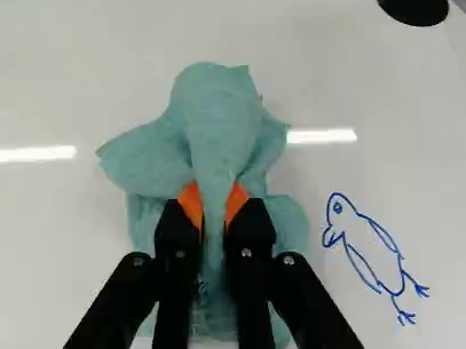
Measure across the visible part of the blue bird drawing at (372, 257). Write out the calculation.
True size ≈ 4.6 cm
Endpoints: (356, 274), (392, 238)
Apparent size = √((392 - 356)² + (274 - 238)²) = 51 px
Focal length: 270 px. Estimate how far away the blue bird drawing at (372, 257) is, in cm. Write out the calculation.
Distance = focal length × true size / apparent size = 270 × 4.6 / 51 = 24.4 cm
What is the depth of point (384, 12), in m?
0.336
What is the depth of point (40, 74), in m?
0.305
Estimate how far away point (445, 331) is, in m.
0.212
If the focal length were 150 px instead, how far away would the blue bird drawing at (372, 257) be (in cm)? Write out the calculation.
Distance = focal length × true size / apparent size = 150 × 4.6 / 51 = 13.5 cm
